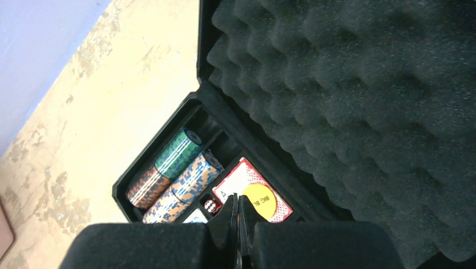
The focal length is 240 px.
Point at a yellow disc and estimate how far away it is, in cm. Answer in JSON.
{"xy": [258, 193], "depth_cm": 30.9}
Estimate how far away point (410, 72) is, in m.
0.15
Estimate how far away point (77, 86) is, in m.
0.50
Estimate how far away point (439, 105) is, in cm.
14.3
